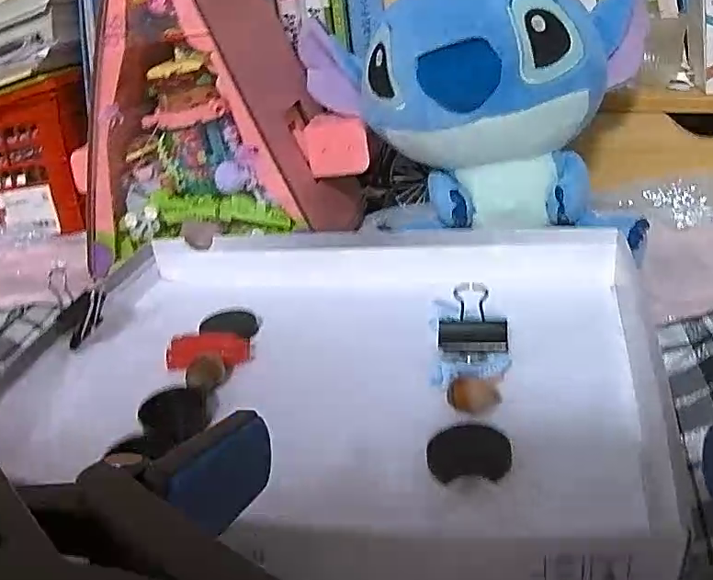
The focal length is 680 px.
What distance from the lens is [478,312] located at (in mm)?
345

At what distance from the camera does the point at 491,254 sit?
14.63 inches

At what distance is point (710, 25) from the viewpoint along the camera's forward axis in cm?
39.6

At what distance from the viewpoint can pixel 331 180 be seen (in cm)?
45.0

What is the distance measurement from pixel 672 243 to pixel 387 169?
8.43 inches

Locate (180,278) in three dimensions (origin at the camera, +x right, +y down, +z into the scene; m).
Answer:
(-0.112, -0.007, 0.423)

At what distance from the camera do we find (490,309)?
1.146 ft

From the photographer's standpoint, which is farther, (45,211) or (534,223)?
(45,211)

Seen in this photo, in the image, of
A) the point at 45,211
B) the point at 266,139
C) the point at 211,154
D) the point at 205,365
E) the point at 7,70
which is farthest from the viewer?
the point at 45,211

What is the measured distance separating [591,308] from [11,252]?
0.450 metres

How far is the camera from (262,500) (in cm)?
25.5

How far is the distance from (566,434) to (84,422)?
0.222m

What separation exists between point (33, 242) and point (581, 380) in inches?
17.69

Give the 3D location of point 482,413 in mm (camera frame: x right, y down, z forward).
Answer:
(52, 52, 280)

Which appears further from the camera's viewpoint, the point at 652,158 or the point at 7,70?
the point at 7,70

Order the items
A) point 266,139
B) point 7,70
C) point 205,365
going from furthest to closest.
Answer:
point 7,70 → point 266,139 → point 205,365

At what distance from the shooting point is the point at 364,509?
24.4 cm

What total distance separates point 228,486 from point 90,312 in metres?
0.285

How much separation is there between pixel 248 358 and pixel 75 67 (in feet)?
1.065

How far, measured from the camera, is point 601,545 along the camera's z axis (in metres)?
0.177

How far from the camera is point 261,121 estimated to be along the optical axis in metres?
0.387

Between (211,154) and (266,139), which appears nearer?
(266,139)

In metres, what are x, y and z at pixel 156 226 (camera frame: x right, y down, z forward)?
(-0.133, -0.040, 0.439)
